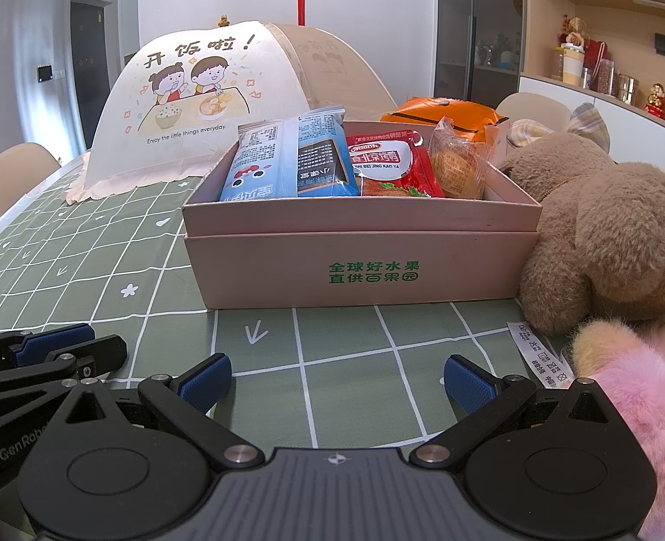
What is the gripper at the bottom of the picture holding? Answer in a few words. Nothing, it is open and empty
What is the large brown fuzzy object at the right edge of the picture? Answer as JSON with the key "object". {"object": "plush toy"}
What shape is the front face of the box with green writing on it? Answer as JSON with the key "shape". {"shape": "rectangular"}
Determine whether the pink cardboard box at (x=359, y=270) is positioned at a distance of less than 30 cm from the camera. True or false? true
